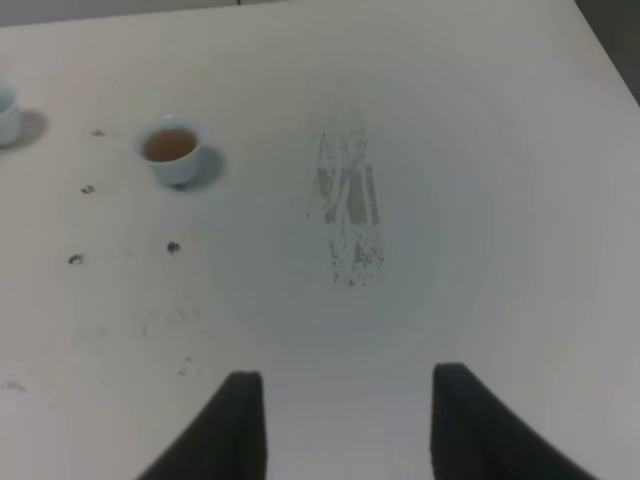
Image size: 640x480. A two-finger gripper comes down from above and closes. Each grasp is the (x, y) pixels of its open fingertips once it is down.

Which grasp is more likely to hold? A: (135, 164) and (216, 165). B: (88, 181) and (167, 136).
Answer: A

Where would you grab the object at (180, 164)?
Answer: [[129, 177], [221, 153]]

